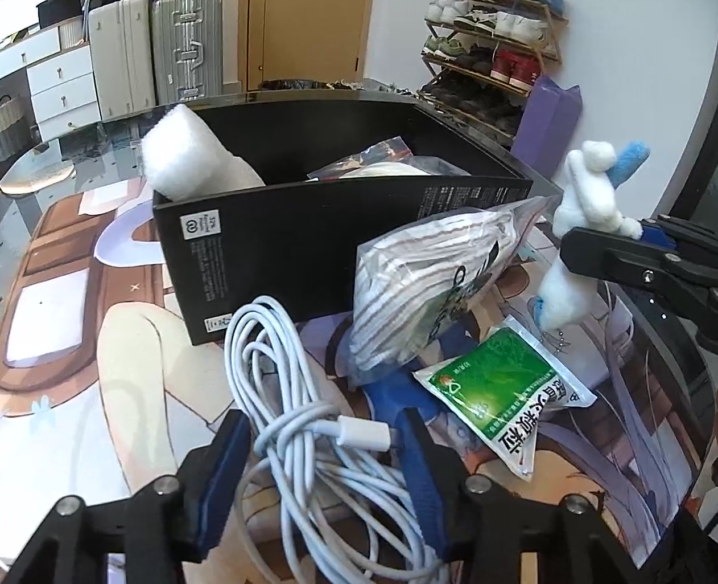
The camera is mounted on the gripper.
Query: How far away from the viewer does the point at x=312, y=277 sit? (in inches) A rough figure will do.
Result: It's roughly 6 in from the lens.
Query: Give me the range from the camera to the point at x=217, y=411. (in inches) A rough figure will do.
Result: Looks like 5 in.
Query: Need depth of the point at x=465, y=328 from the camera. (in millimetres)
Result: 184 mm from the camera.
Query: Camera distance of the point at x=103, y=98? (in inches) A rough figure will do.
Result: Looks like 46 in.
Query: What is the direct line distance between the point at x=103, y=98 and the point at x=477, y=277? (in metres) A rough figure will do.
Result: About 1.90 m.
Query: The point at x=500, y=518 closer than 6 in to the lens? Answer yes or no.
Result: Yes
